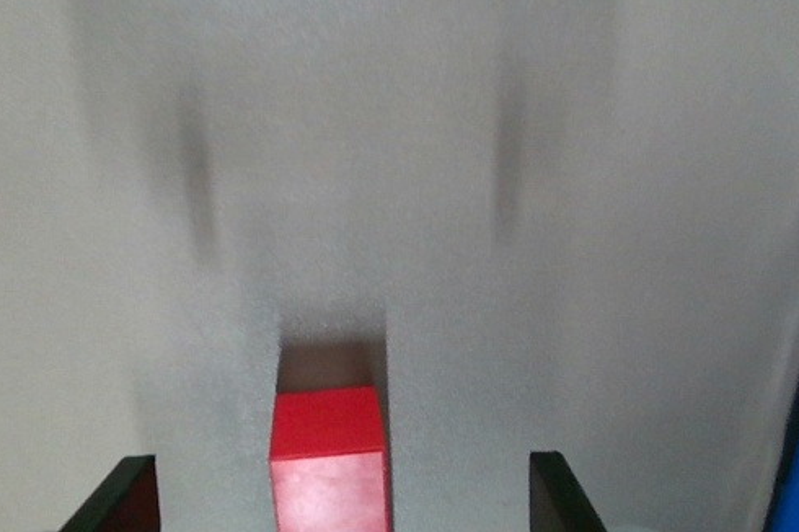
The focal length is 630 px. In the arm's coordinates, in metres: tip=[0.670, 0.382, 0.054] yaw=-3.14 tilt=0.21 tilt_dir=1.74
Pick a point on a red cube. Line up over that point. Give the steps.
Red cube: pixel (330, 465)
Going straight down, the gripper lands at: (346, 357)
Gap right in the image ≈ -0.004 m
Gap up in the image ≈ -0.015 m
Image right, in the arm's axes = (cos(yaw), sin(yaw)) = (cos(-3.14), sin(-3.14)) = (-1.000, -0.002)
Image up, in the arm's axes = (-sin(yaw), cos(yaw)) = (0.002, -1.000)
Move = gap right * image right + gap up * image up = -0.004 * (-1.000, -0.002) + (-0.015) * (0.002, -1.000) = (0.004, 0.015) m
Target = tip + move = (0.670, 0.382) + (0.004, 0.015) = (0.674, 0.397) m
Length of the move = sqrt(0.004^2 + 0.015^2) = 0.016 m
Already lined up (within 0.02 m)? 0.016 < 0.02, so yes
